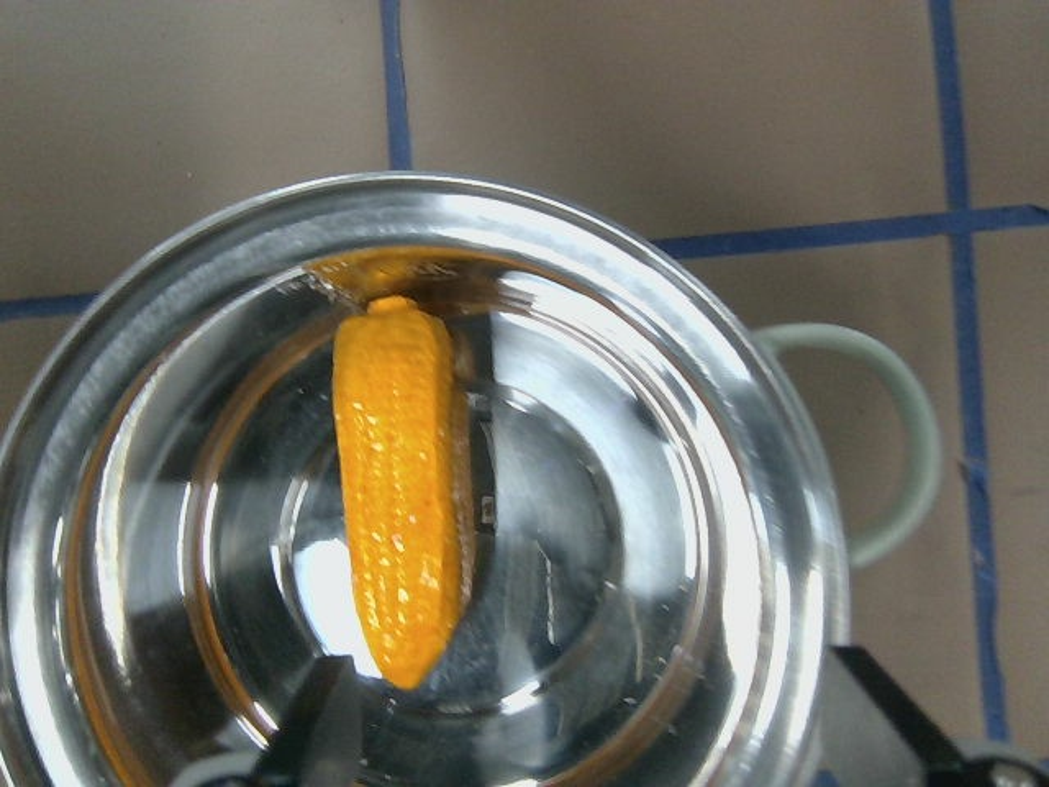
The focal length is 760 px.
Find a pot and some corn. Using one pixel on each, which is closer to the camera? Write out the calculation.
Pot: at (661, 597), depth ≈ 28.0 cm
Corn: at (390, 369), depth ≈ 25.0 cm
Compare the depths: 25.0 < 28.0
Closer: corn
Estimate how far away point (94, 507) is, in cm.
23.8
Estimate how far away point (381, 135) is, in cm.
33.9
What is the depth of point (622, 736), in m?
0.265
